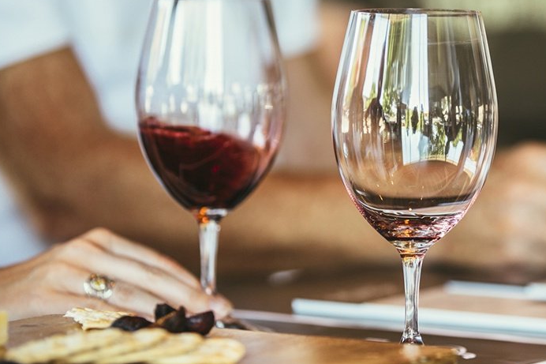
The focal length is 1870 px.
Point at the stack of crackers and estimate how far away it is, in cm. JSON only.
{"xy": [125, 347], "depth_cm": 89.6}
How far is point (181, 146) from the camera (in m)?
1.183
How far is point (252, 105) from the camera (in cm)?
120.7
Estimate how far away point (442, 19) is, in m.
1.027
